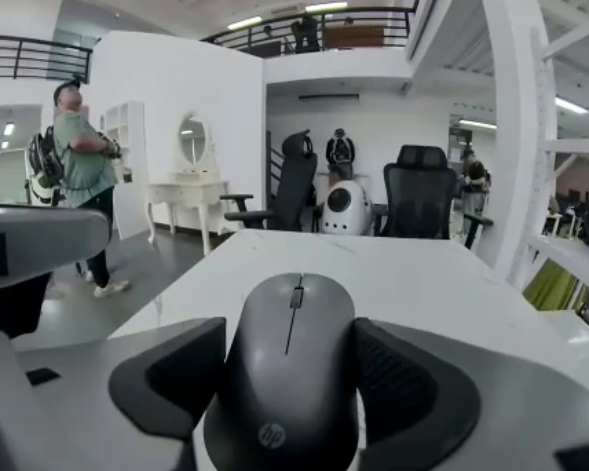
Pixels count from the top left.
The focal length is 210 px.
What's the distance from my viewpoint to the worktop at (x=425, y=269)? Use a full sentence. In this image, the depth of the worktop at (x=425, y=269) is roughly 16.5in.
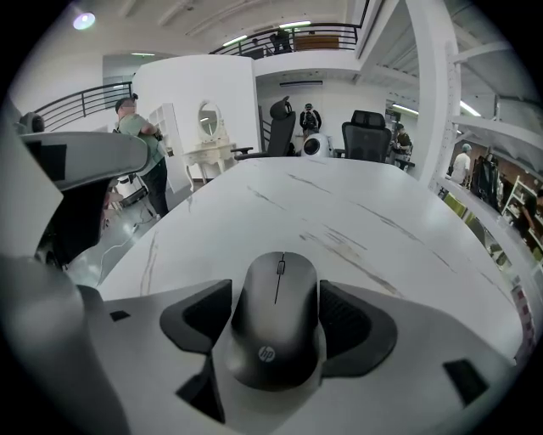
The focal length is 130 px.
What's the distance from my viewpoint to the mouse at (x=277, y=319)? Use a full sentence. In this image, the depth of the mouse at (x=277, y=319) is roughly 2.8in.
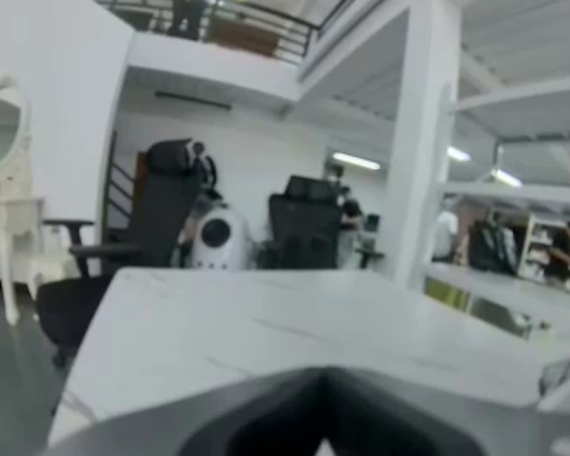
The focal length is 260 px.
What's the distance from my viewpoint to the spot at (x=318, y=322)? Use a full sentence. In this image, the depth of the spot at (x=318, y=322) is roughly 16.4in.
